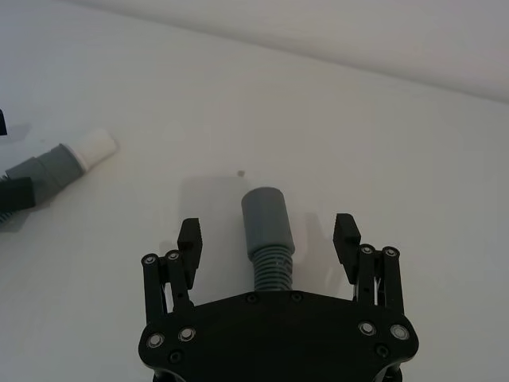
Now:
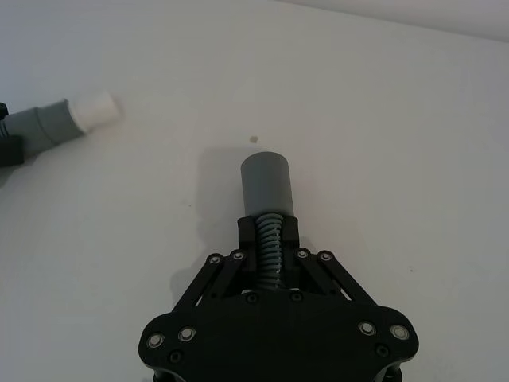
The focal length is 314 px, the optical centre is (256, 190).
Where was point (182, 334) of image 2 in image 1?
on the gripper
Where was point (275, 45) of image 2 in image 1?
[264, 91]
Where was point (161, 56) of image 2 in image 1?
[160, 96]
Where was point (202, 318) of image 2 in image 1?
on the gripper
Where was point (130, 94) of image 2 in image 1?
[130, 129]
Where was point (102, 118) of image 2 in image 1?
[103, 152]
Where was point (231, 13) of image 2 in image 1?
[225, 60]
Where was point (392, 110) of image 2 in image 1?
[367, 153]
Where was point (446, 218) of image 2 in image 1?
[414, 252]
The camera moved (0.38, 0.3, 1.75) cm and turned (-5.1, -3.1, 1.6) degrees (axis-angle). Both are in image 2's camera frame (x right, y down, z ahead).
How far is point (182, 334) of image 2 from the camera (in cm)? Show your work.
In image 1: it moves with the camera, so can't triangulate
Depth: about 10.1 cm
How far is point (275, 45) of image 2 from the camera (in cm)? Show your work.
In image 1: (264, 91)
Lens distortion: small
With the camera's turn undone = (264, 91) rotated by (5.1, 3.1, -1.6) degrees = (278, 59)
Disparity in y = 59 - 45 = 14 px
Pixels from centre = 59 - 190 = -131 px
Depth = (focal length * move down - pixels from centre * move ahead) / disparity = (314 * 0.3 - (-131) * 1.75) / 14 = (94.2 - (-229.25)) / 14 = 323.45 / 14 = 23.1 cm
